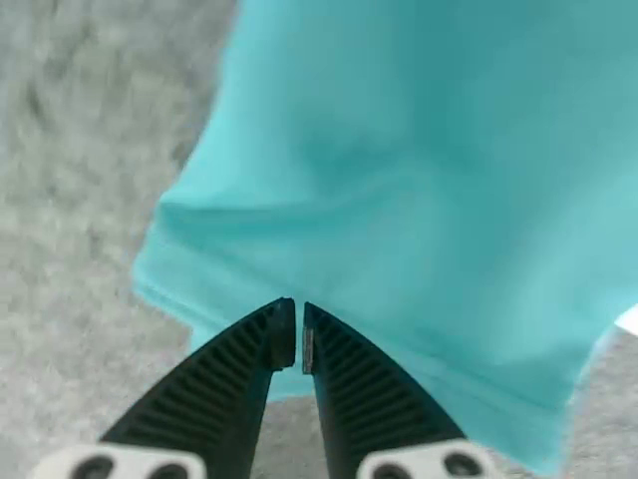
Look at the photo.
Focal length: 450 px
Tell me if the spot at pixel x=67, y=83 is beyond 20 centimeters from the camera. No.
How far does the spot at pixel x=15, y=437 sit from the spot at pixel x=126, y=15? Tell me briefly. It's about 23.7 centimeters.
Tell me how far into the scene the spot at pixel x=529, y=90 sits, measured from the camera. Tell me briefly. Maybe 14.4 centimeters.
